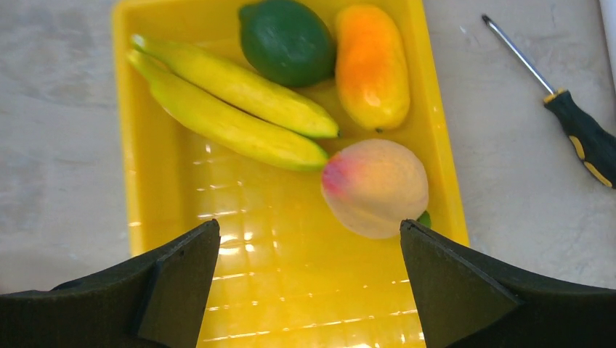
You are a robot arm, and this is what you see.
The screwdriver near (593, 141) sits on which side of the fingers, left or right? right
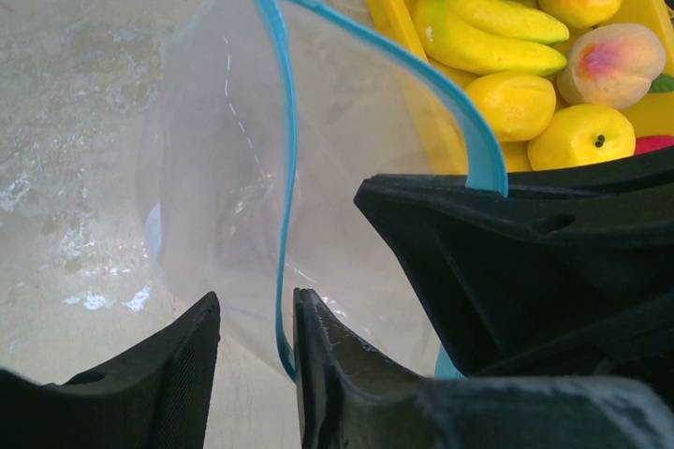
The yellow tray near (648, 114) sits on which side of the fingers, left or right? right
